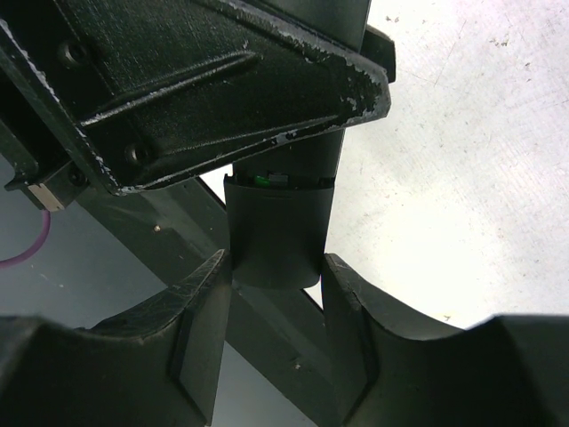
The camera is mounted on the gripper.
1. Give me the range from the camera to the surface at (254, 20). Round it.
Somewhere near 3 inches.
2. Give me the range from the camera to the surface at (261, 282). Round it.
Somewhere near 6 inches.
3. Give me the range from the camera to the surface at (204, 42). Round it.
Somewhere near 3 inches.
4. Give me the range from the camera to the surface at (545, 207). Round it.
Somewhere near 12 inches.
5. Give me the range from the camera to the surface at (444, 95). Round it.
Somewhere near 11 inches.
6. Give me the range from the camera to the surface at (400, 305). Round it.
Somewhere near 3 inches.
